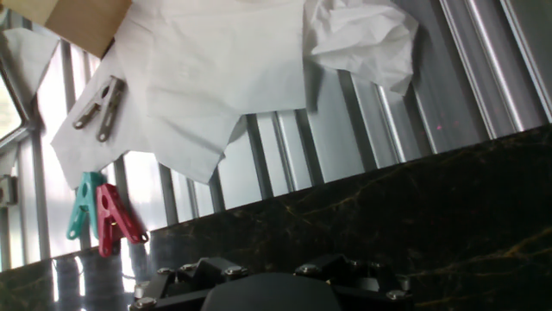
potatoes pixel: Potatoes not found.
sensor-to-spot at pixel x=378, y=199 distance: 28 cm.
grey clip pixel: x=99, y=107
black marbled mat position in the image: x=388, y=225
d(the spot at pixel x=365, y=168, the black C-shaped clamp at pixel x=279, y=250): Not found.
